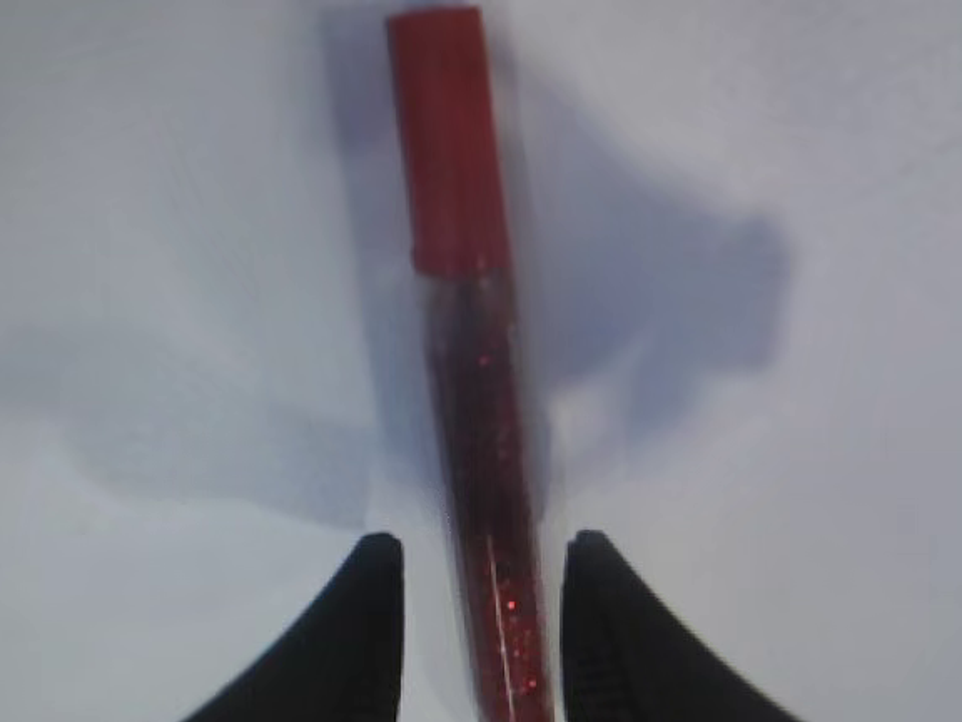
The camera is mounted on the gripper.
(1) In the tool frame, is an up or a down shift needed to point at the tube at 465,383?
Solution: You'd move up.
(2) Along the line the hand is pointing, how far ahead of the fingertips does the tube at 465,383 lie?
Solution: 0.014 m along the approach axis.
